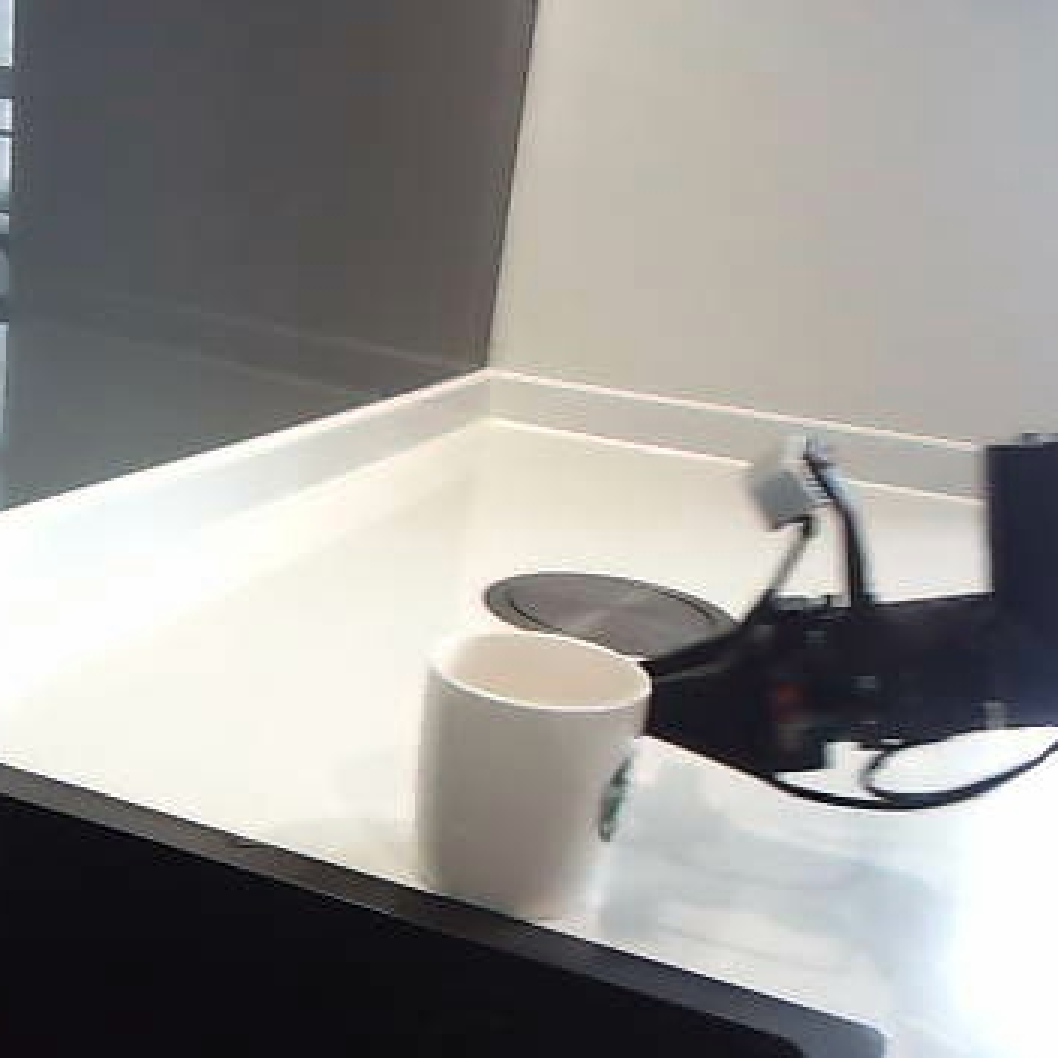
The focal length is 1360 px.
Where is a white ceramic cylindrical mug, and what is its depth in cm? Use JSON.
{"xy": [536, 713], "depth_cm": 49.6}
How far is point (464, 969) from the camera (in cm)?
50.2
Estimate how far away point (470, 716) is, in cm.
50.5
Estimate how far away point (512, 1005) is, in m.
0.497
